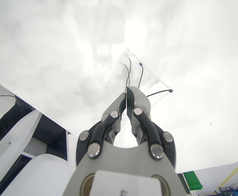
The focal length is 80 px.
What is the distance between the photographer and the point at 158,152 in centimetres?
5.5

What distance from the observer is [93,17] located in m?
0.12

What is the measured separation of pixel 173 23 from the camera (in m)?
0.13

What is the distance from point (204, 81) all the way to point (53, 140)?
794mm

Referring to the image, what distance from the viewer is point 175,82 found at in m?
0.18

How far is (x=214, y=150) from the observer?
1.157ft

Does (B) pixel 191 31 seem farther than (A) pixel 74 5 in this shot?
Yes

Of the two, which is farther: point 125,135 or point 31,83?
point 125,135

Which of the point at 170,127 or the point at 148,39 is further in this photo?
the point at 170,127

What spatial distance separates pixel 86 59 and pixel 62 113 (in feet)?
0.54

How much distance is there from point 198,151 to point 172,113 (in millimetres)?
301

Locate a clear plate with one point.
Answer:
(115,74)

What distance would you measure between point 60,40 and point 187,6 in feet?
0.64

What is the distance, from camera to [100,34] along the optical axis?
131 millimetres

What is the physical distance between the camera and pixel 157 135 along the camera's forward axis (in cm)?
6.6

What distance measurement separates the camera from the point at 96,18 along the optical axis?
12.0 centimetres

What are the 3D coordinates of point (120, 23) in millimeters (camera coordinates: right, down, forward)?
(-9, -103, 124)

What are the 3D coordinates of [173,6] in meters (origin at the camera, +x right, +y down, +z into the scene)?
(0.067, -0.120, 0.117)
